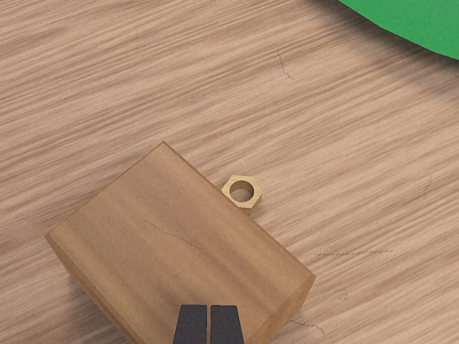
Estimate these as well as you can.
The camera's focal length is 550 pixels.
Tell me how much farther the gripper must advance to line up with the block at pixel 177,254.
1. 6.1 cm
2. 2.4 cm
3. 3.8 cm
2
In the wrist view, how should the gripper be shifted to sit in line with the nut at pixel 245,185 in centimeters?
1.3 cm to the right / 1.5 cm up.
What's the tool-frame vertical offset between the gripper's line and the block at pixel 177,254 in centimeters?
0.9 cm up.
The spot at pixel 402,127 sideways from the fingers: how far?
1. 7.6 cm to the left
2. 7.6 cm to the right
2
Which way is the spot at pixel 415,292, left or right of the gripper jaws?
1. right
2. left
1
